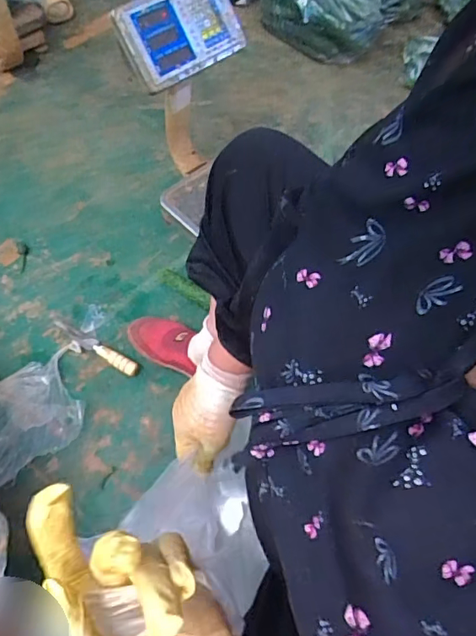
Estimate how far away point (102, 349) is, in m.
0.905
